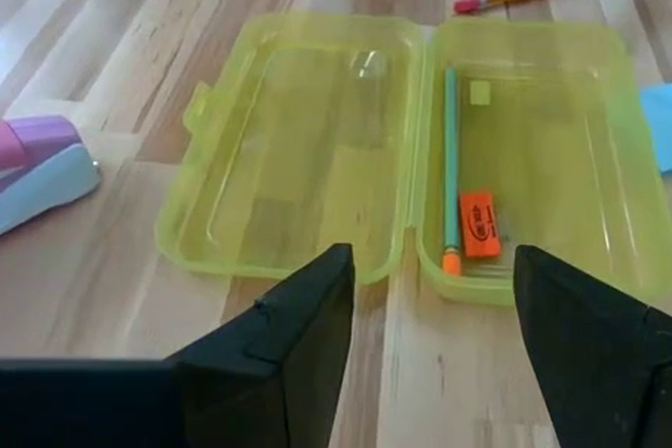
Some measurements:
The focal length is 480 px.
1. Please estimate the fingertips' distance from the teal pencil at [450, 150]. (in centimetres) Number only.
22.4
